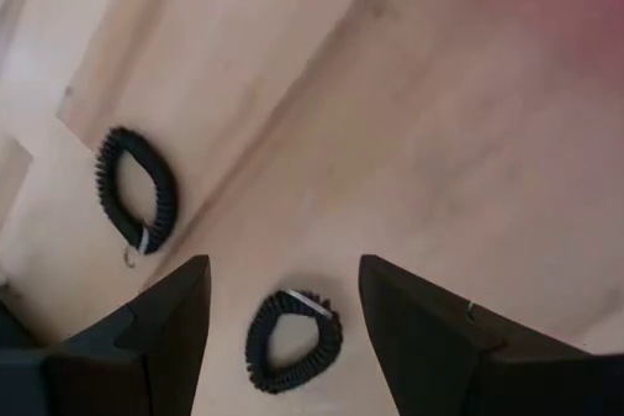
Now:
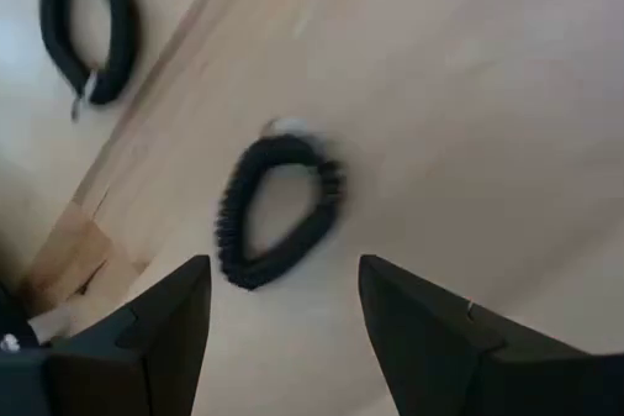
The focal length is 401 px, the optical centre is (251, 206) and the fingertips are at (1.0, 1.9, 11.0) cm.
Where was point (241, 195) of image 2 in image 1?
[263, 330]
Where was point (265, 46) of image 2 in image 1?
[277, 219]
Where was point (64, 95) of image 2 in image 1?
[117, 240]
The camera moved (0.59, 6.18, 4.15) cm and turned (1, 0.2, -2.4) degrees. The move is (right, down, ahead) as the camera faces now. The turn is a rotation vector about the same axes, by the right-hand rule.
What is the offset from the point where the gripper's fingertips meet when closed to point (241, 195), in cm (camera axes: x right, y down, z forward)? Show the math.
In image 1: (263, 330)
Lens distortion: small
Corrected for the turn = (263, 330) rotated by (-1, -0.2, 2.4) degrees = (256, 338)
Parallax in y = 338 - 195 = 143 px
Pixels from centre = 338 - 206 = 132 px
Depth = (focal length * move down - pixels from centre * move ahead) / parallax = (401 * 6.18 - 132 * 4.15) / 143 = (2478.18 - 547.8) / 143 = 1930.38 / 143 = 13.5 cm
Right of the camera = (x - centre x) * depth / focal length = (241 - 251) * 13.5 / 401 = -0.3 cm
Down from the camera = (y - centre y) * depth / focal length = (195 - 206) * 13.5 / 401 = -0.4 cm
From the fingertips = (right, down, depth) - fingertips = (-0.3, -0.4, 13.5) - (1.0, 1.9, 11.0) = (-1.3, -2.3, 2.5) cm
Between the fingers? no
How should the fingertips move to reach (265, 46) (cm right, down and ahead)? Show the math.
In image 1: (277, 219)
Lens distortion: small
Corrected for the turn = (277, 219) rotated by (-1, -0.2, 2.4) degrees = (275, 227)
Parallax in y = 227 - 46 = 181 px
Pixels from centre = 227 - 206 = 21 px
Depth = (focal length * move down - pixels from centre * move ahead) / parallax = (401 * 6.18 - 21 * 4.15) / 181 = (2478.18 - 87.15) / 181 = 2391.03 / 181 = 13.2 cm
Right of the camera = (x - centre x) * depth / focal length = (265 - 251) * 13.2 / 401 = 0.5 cm
Down from the camera = (y - centre y) * depth / focal length = (46 - 206) * 13.2 / 401 = -5.3 cm
From the fingertips = (right, down, depth) - fingertips = (0.5, -5.3, 13.2) - (1.0, 1.9, 11.0) = (-0.5, -7.2, 2.2) cm
Between the fingers? no
